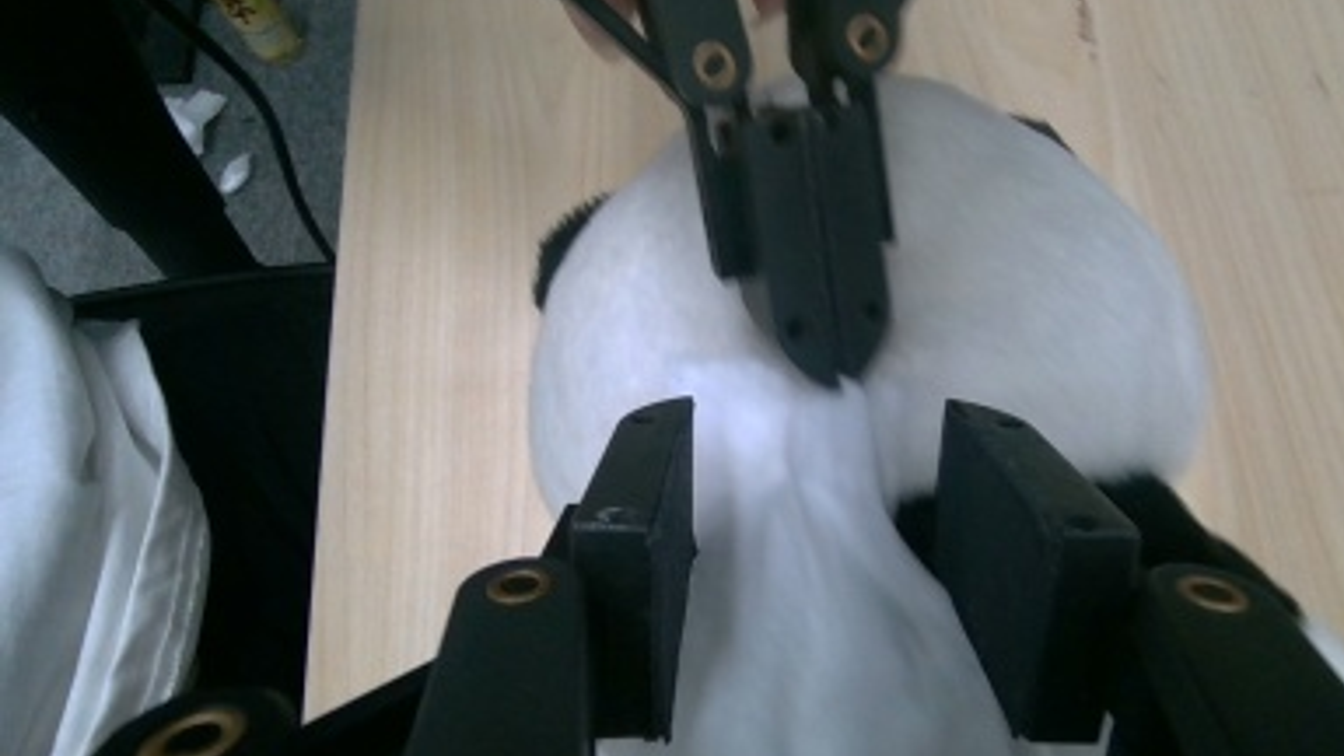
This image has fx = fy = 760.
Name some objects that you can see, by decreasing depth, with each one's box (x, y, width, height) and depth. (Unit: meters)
1. white paper scrap: [164, 91, 64, 67], 1.006 m
2. white paper scrap: [217, 154, 35, 42], 0.983 m

